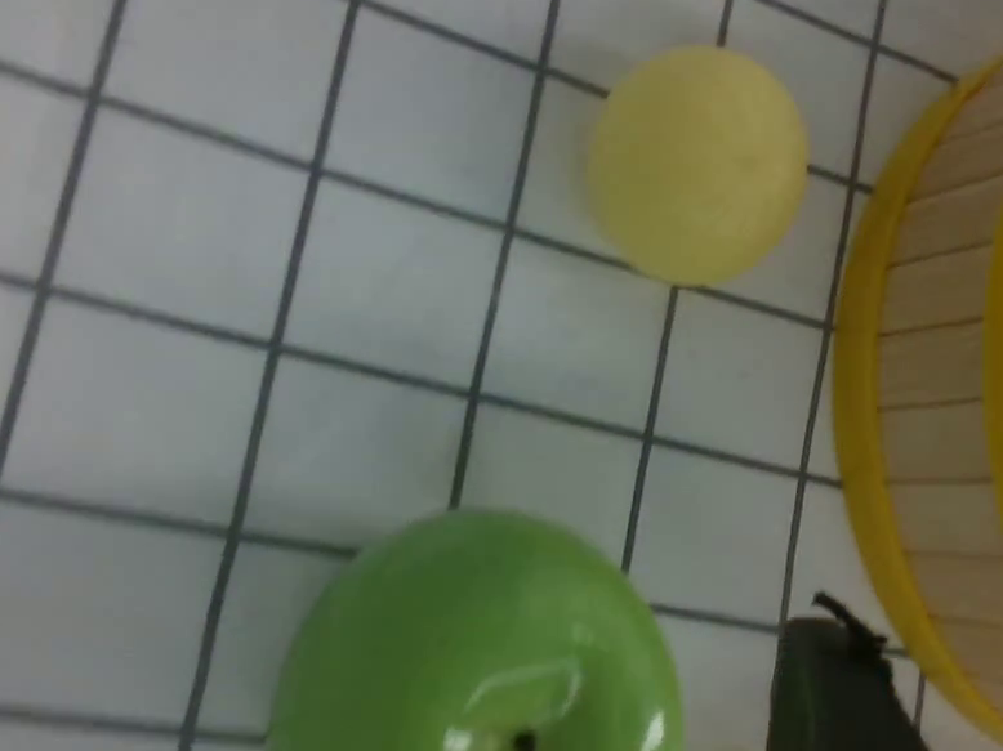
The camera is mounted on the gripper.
Question: Compared with the green apple, does the yellow bun have more room between it and the photo's bottom edge?
A. no B. yes
Answer: B.

Question: Which of the yellow bun or the green apple does not have the other one to its right, from the camera's view?
A. the yellow bun B. the green apple
Answer: A.

Question: Suppose a toy car drives from the yellow bun straight to the photo's right side. Does it have to cross the middle of the photo?
A. yes B. no
Answer: B.

